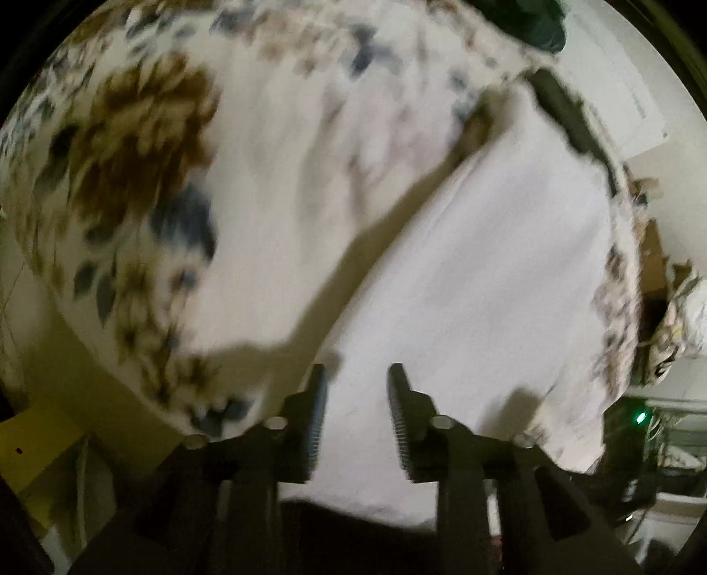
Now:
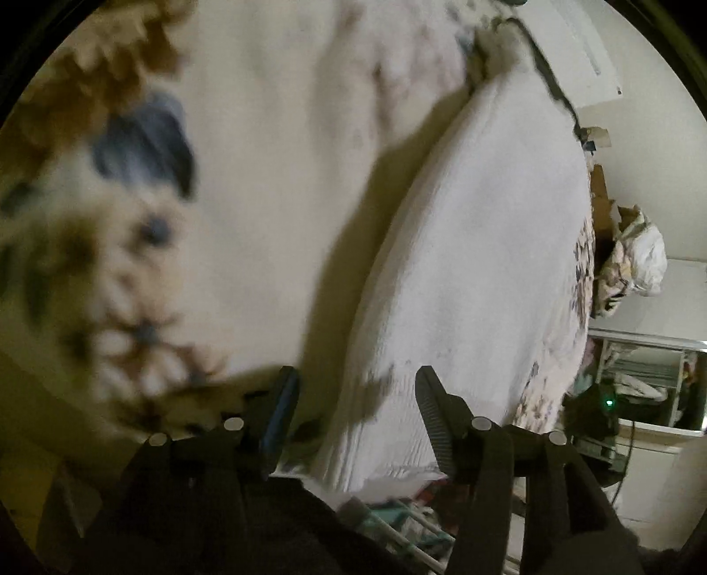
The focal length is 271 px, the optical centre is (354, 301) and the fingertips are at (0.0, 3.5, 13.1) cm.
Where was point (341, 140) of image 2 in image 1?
[318, 226]
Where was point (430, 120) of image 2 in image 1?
[404, 201]
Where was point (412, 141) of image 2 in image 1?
[385, 222]
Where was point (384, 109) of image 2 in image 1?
[360, 195]
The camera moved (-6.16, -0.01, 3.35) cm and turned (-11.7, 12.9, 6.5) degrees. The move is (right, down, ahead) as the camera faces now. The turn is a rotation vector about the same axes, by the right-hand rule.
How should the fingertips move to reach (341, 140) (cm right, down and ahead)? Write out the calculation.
Match in image 1: (318, 226)
Lens distortion: large, but it has little effect on this depth
With the camera's turn undone = (318, 226) rotated by (11.7, -12.9, -6.5) degrees = (233, 164)
Disparity in x = 233 - 341 = -108 px
Pixels from centre = 233 - 354 = -121 px
Depth = (focal length · move right - pixels from centre · move ahead) / disparity = (271 · (-6.16) - (-121) · 3.35) / (-108) = (-1669.36 - (-405.35)) / (-108) = -1264.01 / (-108) = 11.7 cm
Right of the camera ≈ -0.6 cm
Down from the camera ≈ -7.9 cm
From the fingertips = (right, down, depth) - fingertips = (-0.6, -7.9, 11.7) - (0.0, 3.5, 13.1) = (-0.6, -11.4, -1.4) cm
Between the fingers? no
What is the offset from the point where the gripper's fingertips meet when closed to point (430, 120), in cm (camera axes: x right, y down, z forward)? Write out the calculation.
Match in image 1: (404, 201)
Lens distortion: too large to triangulate
Depth by eye ≈ 13.6 cm
Right of the camera ≈ 4.7 cm
Down from the camera ≈ -11.1 cm
From the fingertips = (right, down, depth) - fingertips = (4.7, -11.1, 13.6) - (0.0, 3.5, 13.1) = (4.7, -14.6, 0.5) cm
Between the fingers? no
